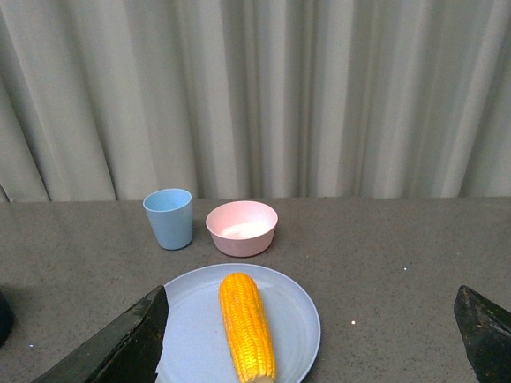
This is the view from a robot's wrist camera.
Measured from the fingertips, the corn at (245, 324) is 0.301 m away.
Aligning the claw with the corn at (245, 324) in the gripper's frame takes 0.040 m to the left and 0.224 m down.
